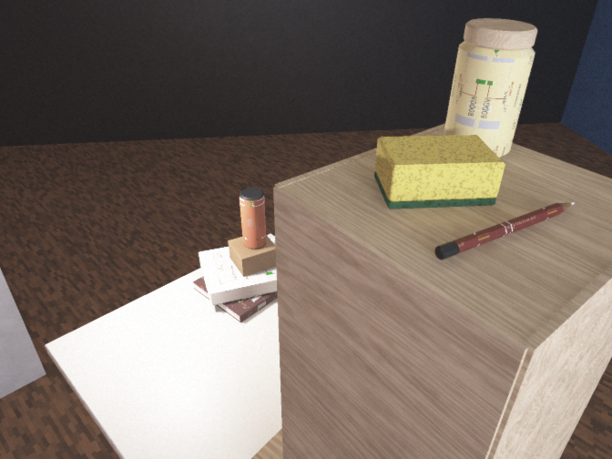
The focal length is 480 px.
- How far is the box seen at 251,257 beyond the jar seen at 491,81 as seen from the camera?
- 0.68 m.
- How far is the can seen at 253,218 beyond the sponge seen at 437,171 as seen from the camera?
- 0.70 m.
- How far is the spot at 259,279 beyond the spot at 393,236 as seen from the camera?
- 0.75 m.
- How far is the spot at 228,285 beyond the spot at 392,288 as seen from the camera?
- 0.75 m.
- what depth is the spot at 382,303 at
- 0.34 m.
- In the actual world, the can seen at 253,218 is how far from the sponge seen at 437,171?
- 0.73 m.
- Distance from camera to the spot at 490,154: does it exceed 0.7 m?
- No.
